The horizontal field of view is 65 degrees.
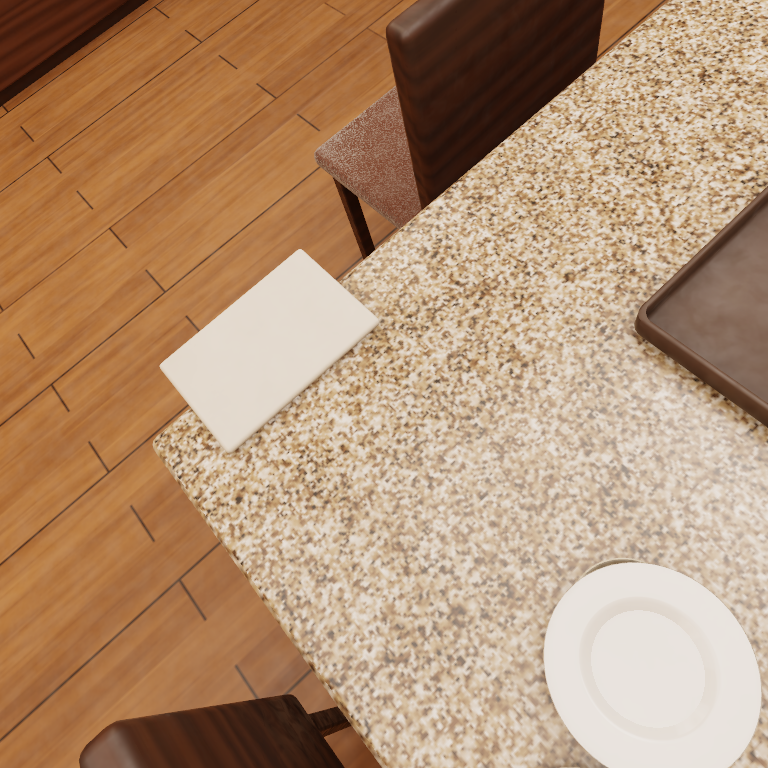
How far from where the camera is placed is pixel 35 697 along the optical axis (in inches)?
57.95

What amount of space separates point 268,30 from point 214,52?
22.9cm

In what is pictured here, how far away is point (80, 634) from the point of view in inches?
59.64

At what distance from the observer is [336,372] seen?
2.575 feet

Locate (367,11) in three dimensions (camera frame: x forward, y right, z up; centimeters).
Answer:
(229.7, -6.3, 141.6)

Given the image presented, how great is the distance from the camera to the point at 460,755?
585 mm

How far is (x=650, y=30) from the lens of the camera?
0.92m

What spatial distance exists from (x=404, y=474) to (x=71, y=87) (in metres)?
2.54

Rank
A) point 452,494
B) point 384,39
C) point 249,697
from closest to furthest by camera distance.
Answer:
point 452,494 → point 249,697 → point 384,39

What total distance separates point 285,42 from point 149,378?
142.9 cm

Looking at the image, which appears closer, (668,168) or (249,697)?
(668,168)

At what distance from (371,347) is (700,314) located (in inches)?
15.74

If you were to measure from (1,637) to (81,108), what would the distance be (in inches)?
76.56

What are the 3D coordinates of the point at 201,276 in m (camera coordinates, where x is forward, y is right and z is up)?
(1.917, -0.579, 0.341)

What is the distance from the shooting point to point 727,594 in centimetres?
59.7

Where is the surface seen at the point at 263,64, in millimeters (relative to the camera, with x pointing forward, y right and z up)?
(2286, -456, 1209)

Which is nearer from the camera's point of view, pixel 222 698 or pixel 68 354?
pixel 222 698

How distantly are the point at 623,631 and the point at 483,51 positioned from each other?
2.698 ft

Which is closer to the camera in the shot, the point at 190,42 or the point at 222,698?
the point at 222,698

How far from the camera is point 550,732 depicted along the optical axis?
1.899ft

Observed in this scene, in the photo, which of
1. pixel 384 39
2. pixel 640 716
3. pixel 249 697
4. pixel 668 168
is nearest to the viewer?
pixel 640 716

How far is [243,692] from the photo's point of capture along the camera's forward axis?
1385 millimetres

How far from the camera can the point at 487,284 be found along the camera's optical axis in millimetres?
795
